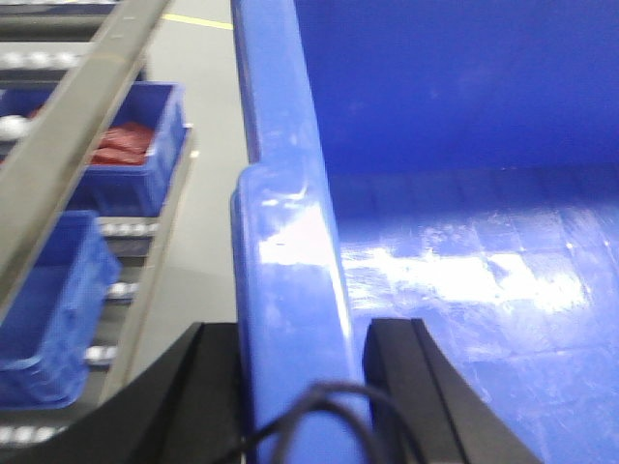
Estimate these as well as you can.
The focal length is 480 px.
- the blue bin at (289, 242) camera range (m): 0.110
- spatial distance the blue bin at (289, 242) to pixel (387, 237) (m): 0.207
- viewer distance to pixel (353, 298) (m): 0.303
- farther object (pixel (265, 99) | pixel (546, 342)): pixel (546, 342)
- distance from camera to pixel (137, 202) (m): 1.024
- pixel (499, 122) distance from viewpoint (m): 0.309
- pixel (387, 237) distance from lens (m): 0.308
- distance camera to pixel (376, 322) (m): 0.099
